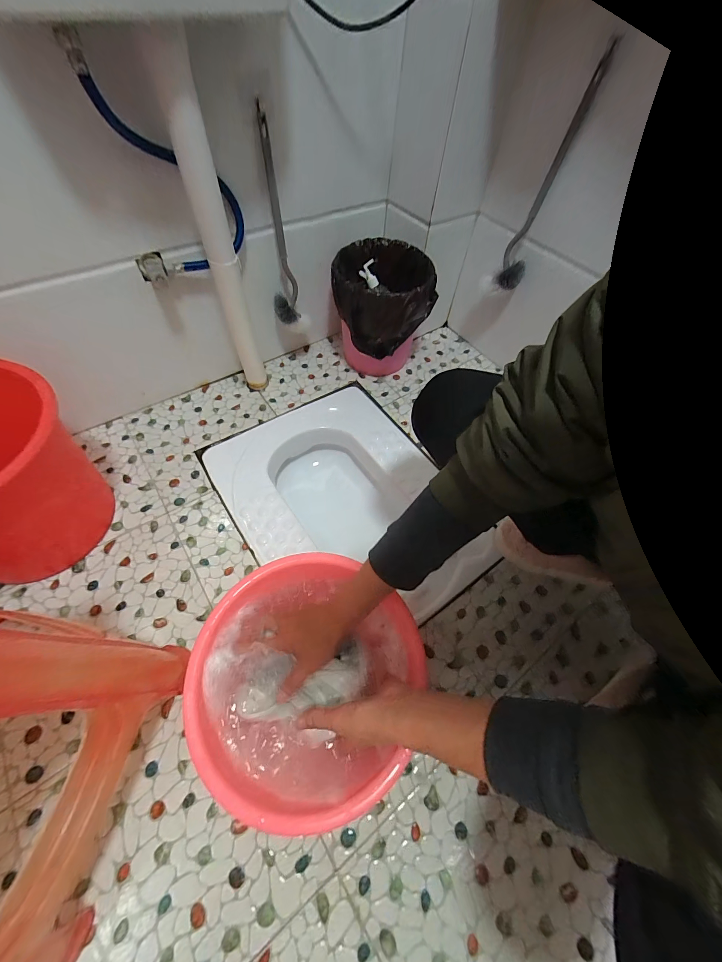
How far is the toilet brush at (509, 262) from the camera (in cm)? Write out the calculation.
Edges: (610, 38), (505, 290)
Physical size across the view ≈ 53.4 cm
Apparent size = sqrt((610 - 505)^2 + (290 - 38)^2) = 273 px
Focal length ≈ 340 px
Depth = focal length * physical size / apparent size = 340 * 53.4 / 273 = 66.5 cm
